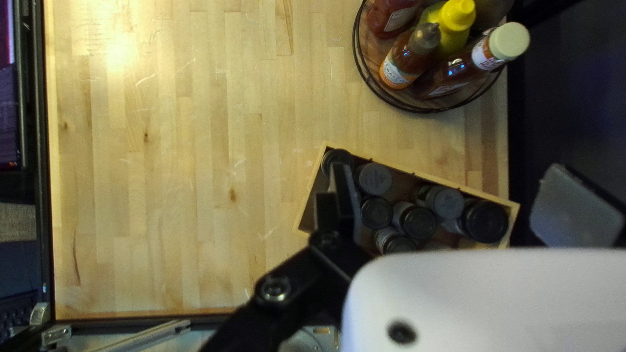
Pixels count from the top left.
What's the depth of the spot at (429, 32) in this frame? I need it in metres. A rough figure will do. 0.39
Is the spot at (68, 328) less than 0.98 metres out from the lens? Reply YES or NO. YES
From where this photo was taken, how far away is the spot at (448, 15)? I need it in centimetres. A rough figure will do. 40
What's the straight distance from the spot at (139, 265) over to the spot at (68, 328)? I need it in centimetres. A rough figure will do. 14
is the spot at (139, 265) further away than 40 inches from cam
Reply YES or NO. NO
